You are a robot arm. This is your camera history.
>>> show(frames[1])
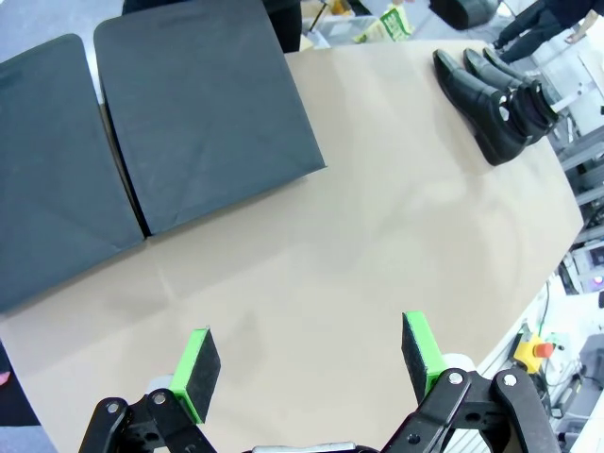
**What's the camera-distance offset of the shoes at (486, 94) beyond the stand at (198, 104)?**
Something like 21.9 cm.

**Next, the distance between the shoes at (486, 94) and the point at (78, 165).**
roughly 66.0 cm

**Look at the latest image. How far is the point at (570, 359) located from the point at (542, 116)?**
approx 64.8 cm

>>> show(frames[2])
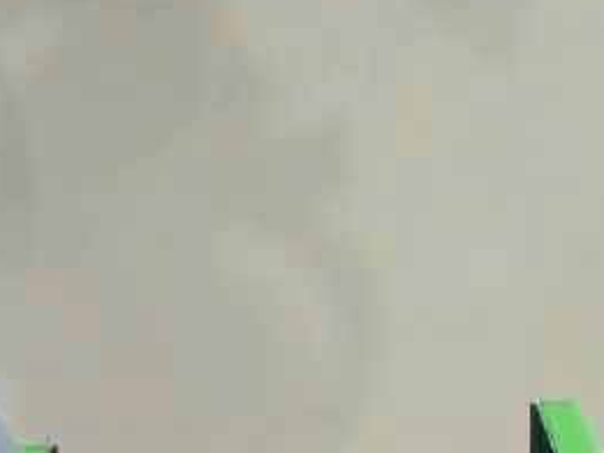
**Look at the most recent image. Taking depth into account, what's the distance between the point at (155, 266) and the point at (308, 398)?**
My estimate is 9.8 cm.

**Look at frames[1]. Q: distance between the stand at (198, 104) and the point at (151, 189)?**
They're about 10.3 cm apart.

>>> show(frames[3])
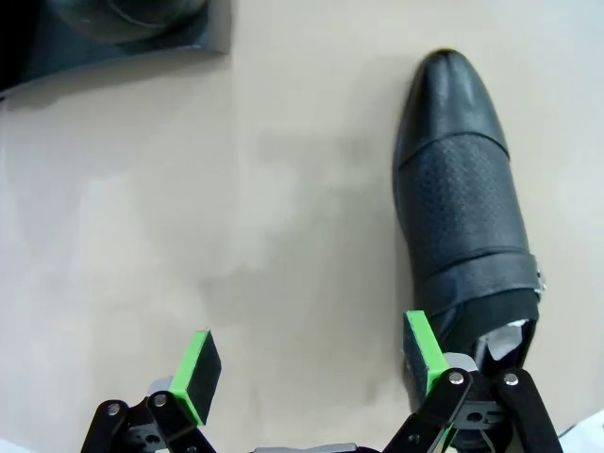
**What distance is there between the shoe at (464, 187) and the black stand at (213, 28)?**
Straight line: 17.1 cm.

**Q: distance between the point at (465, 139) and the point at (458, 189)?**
roughly 3.2 cm

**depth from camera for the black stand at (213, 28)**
Maybe 16.7 cm.

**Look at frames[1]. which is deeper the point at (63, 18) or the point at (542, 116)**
Farther: the point at (63, 18)

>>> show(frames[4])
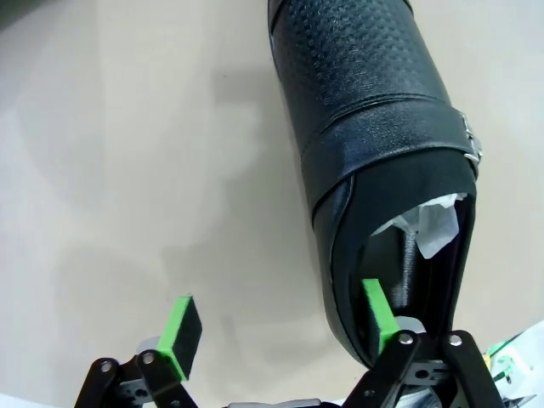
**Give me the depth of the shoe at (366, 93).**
The camera is 11.0 cm from the shoe at (366, 93).

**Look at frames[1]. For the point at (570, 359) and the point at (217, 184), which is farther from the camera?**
the point at (570, 359)

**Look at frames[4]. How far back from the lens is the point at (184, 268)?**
About 20.5 cm from the camera.

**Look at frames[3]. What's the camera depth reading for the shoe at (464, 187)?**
Close to 18.3 cm.

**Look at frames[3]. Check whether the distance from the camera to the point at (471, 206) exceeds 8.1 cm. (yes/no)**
Yes.

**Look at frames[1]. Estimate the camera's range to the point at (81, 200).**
Looks like 27.9 cm.

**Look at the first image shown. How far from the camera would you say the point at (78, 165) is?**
27.8 cm from the camera.

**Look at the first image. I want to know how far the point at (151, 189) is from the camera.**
The depth is 31.3 cm.

